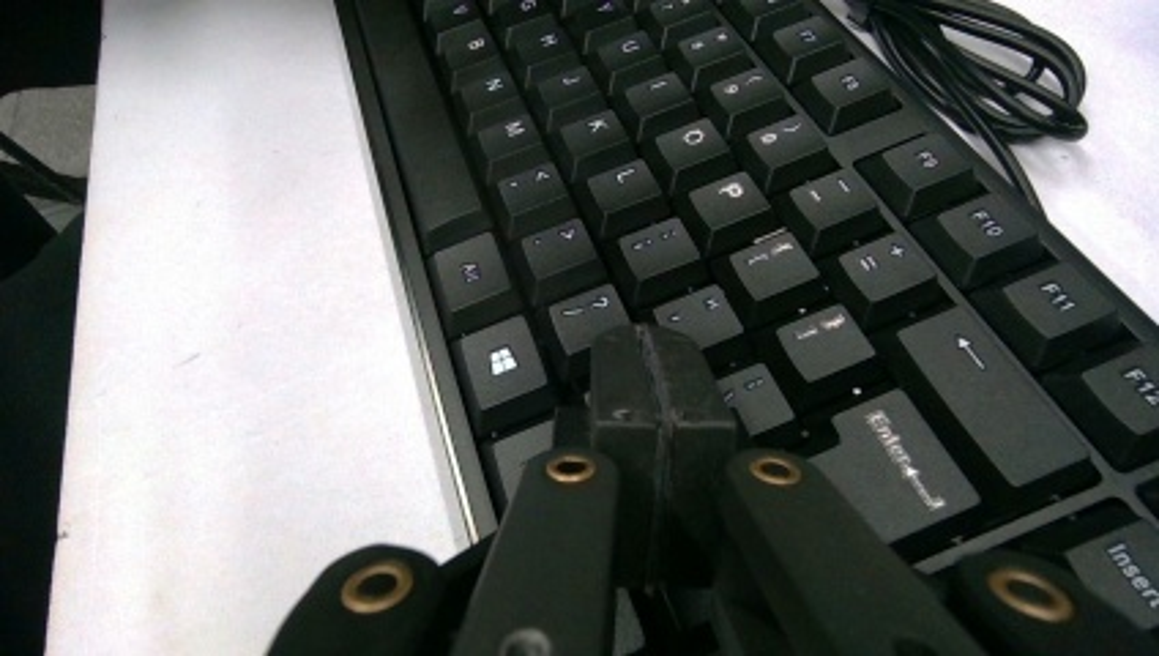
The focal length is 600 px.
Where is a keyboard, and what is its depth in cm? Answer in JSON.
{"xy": [712, 192], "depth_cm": 13.1}
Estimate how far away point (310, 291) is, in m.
0.158
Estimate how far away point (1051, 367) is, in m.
0.106
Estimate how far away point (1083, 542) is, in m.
0.089
